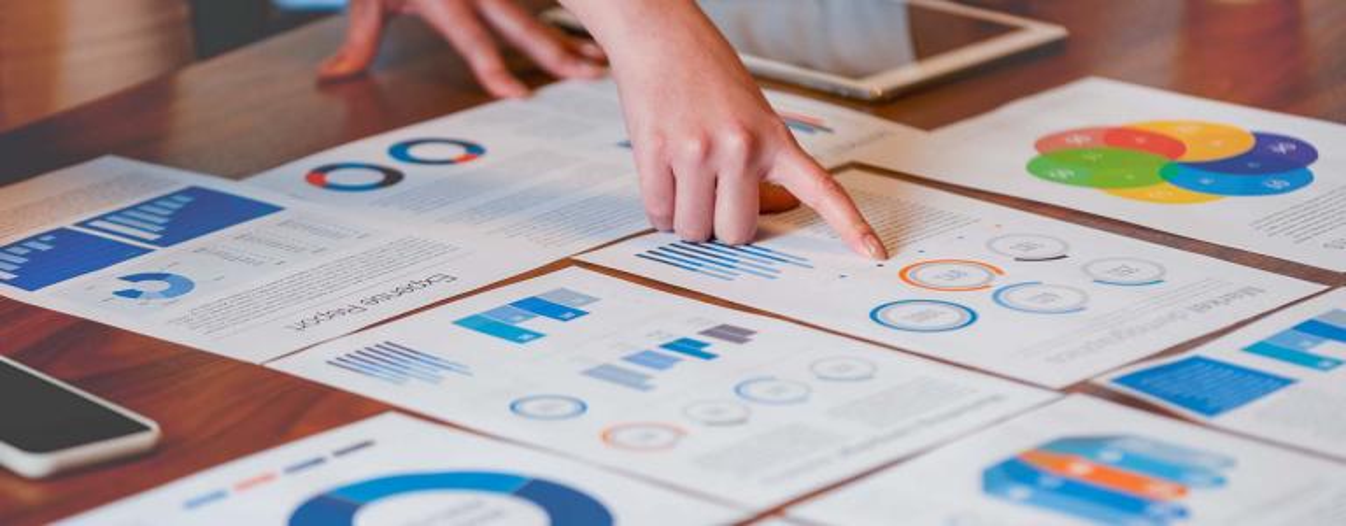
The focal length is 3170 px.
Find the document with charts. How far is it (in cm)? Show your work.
Position in the image: (663, 384)
Opposite edges: (274, 363), (1052, 395)
Apparent size = sqrt((1052 - 274)**2 + (395 - 363)**2) = 779 px
Actual size ~ 35.0 cm
Depth = focal length * actual size / apparent size = 3170 * 35.0 / 779 = 142.4 cm
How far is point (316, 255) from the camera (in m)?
1.604
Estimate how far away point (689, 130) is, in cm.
158.4
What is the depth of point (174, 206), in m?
1.685
